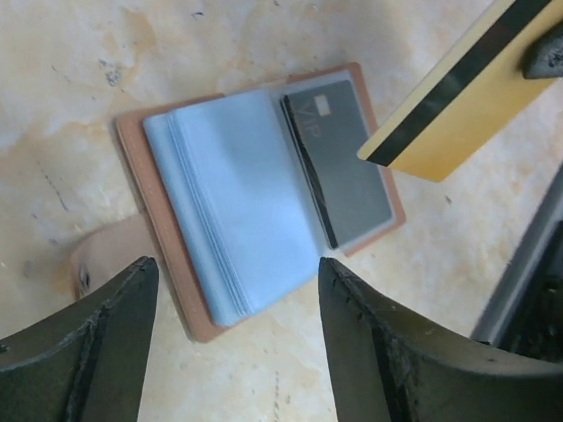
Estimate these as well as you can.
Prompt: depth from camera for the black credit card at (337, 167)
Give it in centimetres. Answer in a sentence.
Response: The estimated depth of the black credit card at (337, 167) from the camera is 24.6cm.

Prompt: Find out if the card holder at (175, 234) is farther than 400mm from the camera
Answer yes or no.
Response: No

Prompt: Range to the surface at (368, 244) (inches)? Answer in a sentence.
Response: Seen from the camera, the surface at (368, 244) lies at a depth of 10.2in.

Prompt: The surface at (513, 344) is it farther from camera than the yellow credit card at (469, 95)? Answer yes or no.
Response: Yes

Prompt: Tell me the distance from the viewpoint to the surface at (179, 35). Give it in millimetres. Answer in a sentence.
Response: The camera is separated from the surface at (179, 35) by 203mm.

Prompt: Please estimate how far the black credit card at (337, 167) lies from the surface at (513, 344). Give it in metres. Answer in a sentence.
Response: Between the black credit card at (337, 167) and the surface at (513, 344), the distance is 0.212m.

